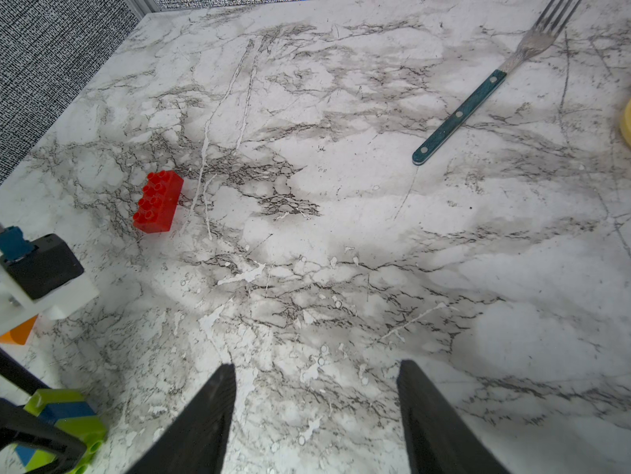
- the red brick lateral offset from jaws: left: 17.1 cm
- remaining stroke from the jaw tips to the red brick: 20.6 cm
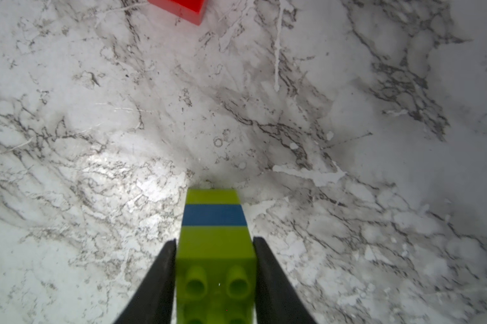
- remaining stroke from the jaw tips to the lime-blue-lime stem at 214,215: 1.6 cm
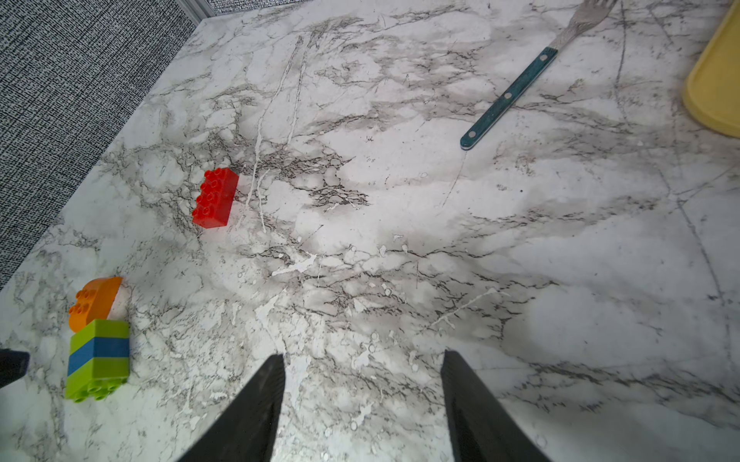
- remaining stroke from the jaw tips to the red brick: 21.0 cm
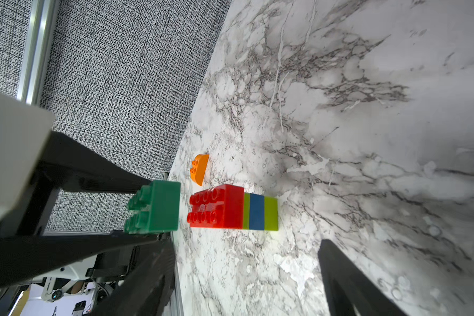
- remaining stroke from the jaw tips to the red brick at 217,207: 5.6 cm
